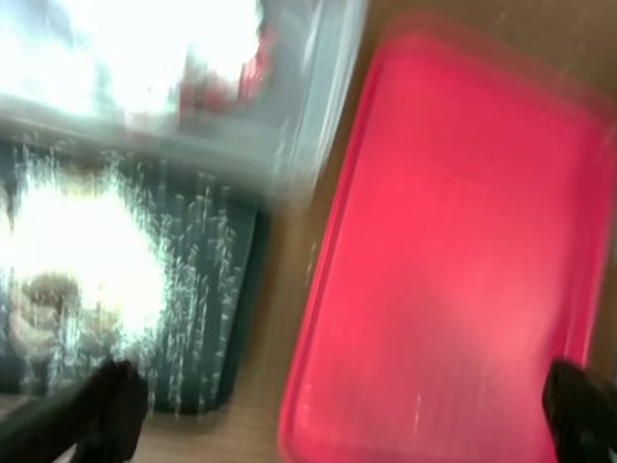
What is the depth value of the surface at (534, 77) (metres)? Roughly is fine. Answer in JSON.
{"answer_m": 0.43}

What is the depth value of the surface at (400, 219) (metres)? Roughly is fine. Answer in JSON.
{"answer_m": 0.38}

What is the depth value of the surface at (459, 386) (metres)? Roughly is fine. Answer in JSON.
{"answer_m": 0.38}

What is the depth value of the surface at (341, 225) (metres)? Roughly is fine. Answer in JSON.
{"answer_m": 0.37}

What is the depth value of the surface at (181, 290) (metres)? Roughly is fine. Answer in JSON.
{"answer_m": 0.34}

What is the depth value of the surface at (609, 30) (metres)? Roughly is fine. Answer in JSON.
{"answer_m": 0.46}

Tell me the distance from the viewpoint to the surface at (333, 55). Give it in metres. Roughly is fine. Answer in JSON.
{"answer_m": 0.38}

